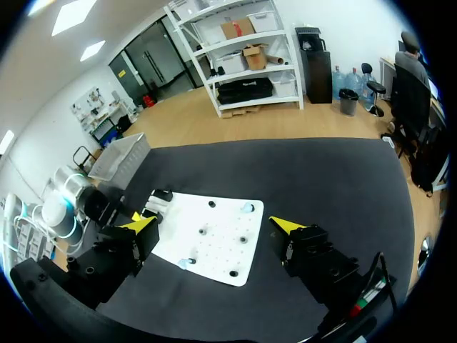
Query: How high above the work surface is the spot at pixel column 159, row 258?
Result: 0 mm
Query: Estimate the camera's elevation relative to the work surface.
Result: 261 mm
